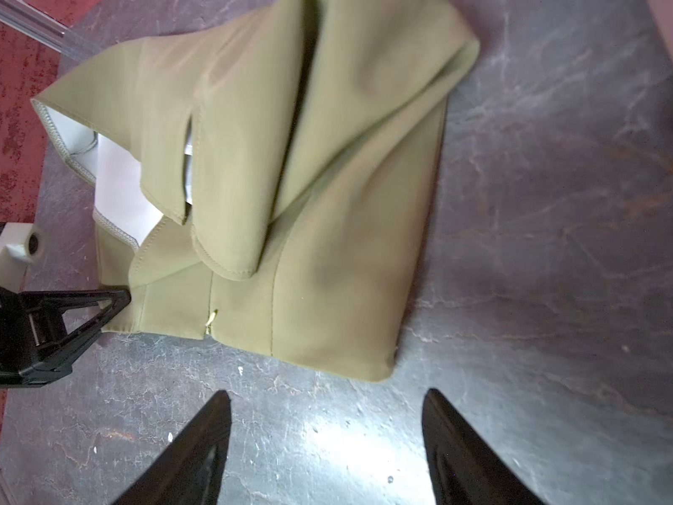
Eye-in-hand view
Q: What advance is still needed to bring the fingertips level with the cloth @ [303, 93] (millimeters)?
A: 98 millimeters.
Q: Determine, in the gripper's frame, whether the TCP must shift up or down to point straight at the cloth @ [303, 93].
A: Up.
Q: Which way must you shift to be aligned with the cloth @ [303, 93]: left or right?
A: Left.
